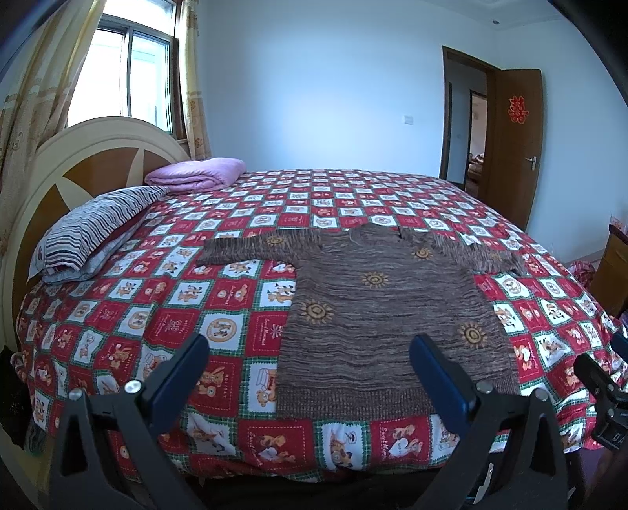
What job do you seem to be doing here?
Probably folding a piece of clothing
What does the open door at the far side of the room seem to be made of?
Brown wood
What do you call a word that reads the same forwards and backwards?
A word that reads the same in both directions is called a palindrome.
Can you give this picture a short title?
Sweater spread out on a patterned bed
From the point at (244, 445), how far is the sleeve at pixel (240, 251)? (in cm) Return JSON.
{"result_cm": 45.4}
